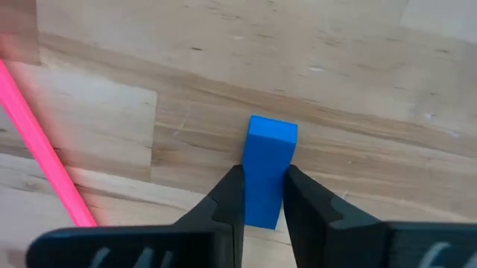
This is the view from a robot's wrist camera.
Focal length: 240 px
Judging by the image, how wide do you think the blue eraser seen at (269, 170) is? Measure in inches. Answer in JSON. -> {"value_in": 0.6}
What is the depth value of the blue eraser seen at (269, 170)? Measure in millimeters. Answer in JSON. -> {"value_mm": 97}
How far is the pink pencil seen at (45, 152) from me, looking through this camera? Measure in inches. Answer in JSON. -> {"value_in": 3.9}
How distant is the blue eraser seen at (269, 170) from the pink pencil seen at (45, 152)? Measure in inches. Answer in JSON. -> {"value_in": 3.6}
